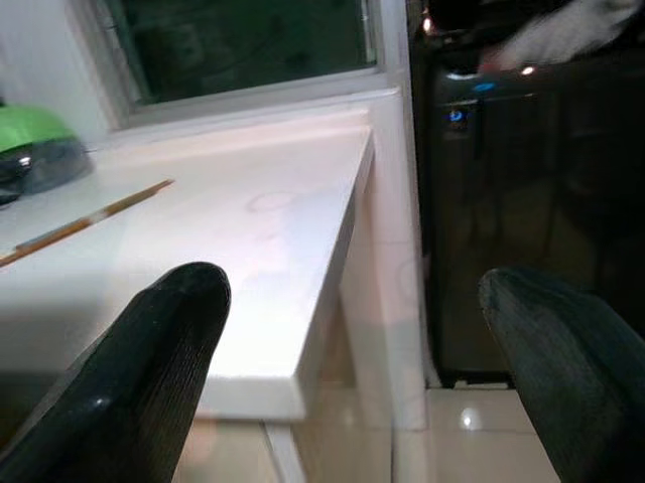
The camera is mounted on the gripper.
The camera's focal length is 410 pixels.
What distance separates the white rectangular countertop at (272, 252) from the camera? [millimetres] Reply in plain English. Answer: Approximately 337 mm.
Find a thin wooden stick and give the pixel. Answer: (85, 222)
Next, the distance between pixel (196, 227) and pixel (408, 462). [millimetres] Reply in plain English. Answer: Around 752 mm, point to point.
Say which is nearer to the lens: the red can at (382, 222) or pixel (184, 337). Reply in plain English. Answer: I can't answer that: there isn't a red can in the photo.
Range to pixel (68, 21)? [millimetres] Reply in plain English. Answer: Roughly 722 mm from the viewpoint.
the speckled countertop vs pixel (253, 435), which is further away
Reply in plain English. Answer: I can't answer that: there isn't a speckled countertop in the photo.
